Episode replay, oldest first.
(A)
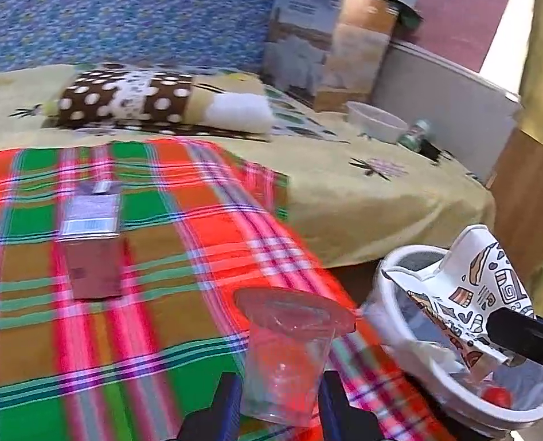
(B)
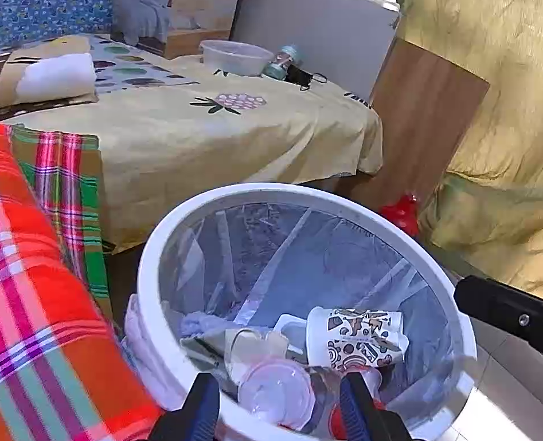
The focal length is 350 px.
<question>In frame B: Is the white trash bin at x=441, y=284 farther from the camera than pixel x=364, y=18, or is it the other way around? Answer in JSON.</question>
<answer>{"answer": "pixel x=364, y=18"}</answer>
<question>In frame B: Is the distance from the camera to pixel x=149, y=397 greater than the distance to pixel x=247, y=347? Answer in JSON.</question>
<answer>{"answer": false}</answer>
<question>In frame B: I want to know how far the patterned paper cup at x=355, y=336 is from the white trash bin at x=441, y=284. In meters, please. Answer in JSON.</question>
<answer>{"answer_m": 0.085}</answer>
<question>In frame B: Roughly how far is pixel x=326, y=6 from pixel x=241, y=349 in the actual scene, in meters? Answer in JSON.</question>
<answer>{"answer_m": 1.120}</answer>
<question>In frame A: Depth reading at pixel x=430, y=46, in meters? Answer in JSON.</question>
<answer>{"answer_m": 1.198}</answer>
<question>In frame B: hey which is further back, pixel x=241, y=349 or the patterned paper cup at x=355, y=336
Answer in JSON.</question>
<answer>{"answer": "patterned paper cup at x=355, y=336"}</answer>
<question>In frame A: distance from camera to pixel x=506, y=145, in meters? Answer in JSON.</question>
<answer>{"answer_m": 0.948}</answer>
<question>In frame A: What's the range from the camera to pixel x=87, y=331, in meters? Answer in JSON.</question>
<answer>{"answer_m": 0.189}</answer>
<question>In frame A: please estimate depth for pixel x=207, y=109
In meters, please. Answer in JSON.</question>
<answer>{"answer_m": 0.718}</answer>
